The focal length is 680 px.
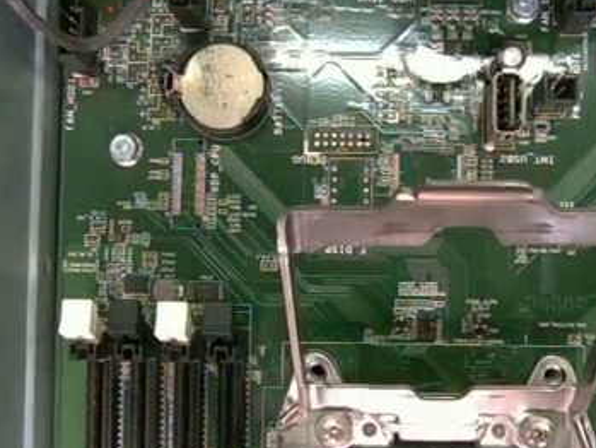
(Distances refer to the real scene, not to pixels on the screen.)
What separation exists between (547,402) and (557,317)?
2.0 centimetres

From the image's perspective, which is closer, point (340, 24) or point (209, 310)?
point (209, 310)

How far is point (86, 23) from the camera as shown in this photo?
0.17 m

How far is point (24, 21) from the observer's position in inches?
6.33

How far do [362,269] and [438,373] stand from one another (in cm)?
3.0

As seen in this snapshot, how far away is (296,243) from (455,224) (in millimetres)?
37

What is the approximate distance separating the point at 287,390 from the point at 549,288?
2.60 inches

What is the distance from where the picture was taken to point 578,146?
157mm

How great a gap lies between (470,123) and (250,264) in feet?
0.20

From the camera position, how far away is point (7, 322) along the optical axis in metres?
0.15

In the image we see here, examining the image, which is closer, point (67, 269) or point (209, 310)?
point (209, 310)

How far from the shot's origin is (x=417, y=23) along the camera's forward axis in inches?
6.46

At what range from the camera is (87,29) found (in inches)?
6.62

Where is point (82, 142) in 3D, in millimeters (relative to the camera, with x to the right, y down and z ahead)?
(-51, -19, 170)

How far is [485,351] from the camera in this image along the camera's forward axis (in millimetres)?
154

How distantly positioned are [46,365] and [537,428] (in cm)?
11.4

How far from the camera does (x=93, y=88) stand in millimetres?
171

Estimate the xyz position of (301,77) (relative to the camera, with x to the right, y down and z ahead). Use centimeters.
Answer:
(0.1, -3.5, 16.6)

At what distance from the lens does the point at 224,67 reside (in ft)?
0.54

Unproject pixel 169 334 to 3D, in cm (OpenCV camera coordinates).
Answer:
(-2.7, 2.3, 14.5)
